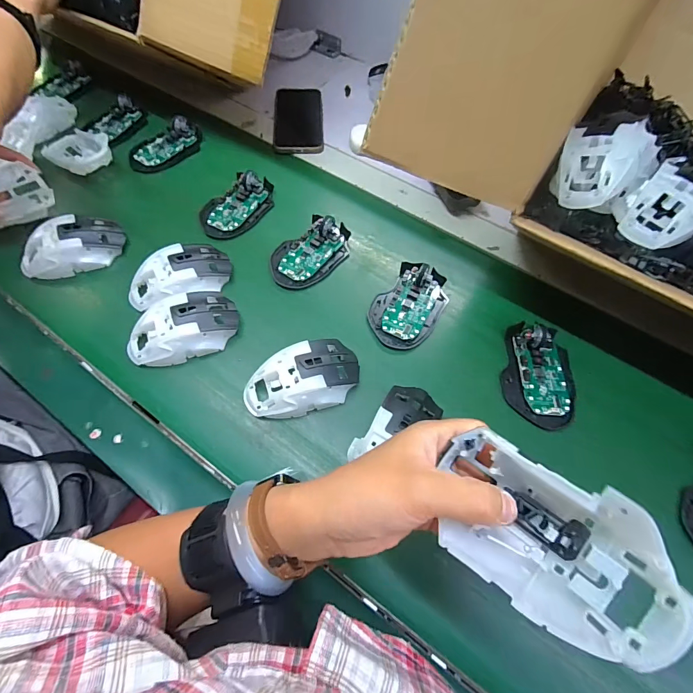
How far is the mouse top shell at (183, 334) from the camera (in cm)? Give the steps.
Endpoints: (126, 349), (239, 312)
Physical span ~ 12.4 cm
Span in the image = sqrt((239 - 126)**2 + (349 - 312)**2) = 119 px
Focal length ~ 370 px
Depth = focal length * physical span / span in the image = 370 * 12.4 / 119 = 38.6 cm
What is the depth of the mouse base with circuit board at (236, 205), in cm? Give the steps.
Endpoints: (207, 236), (266, 178)
Physical span ~ 10.9 cm
Span in the image = sqrt((266 - 207)**2 + (236 - 178)**2) = 83 px
Depth = focal length * physical span / span in the image = 370 * 10.9 / 83 = 48.6 cm
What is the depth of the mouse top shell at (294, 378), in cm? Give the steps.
Endpoints: (242, 396), (358, 361)
Physical span ~ 11.9 cm
Span in the image = sqrt((358 - 242)**2 + (396 - 361)**2) = 121 px
Depth = focal length * physical span / span in the image = 370 * 11.9 / 121 = 36.4 cm
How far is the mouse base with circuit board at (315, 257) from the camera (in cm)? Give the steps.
Endpoints: (277, 284), (343, 224)
Physical span ~ 10.9 cm
Span in the image = sqrt((343 - 277)**2 + (284 - 224)**2) = 89 px
Depth = focal length * physical span / span in the image = 370 * 10.9 / 89 = 45.3 cm
